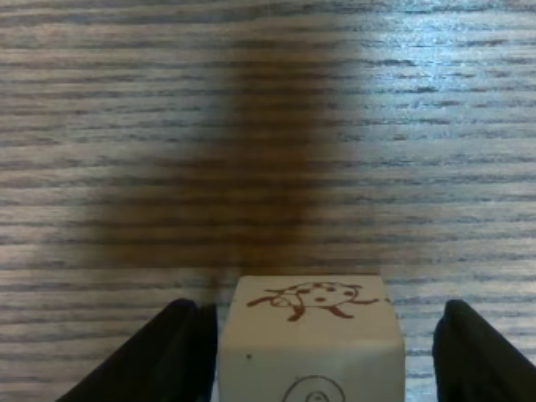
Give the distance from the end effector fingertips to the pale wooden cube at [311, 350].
Approximately 1.4 centimetres
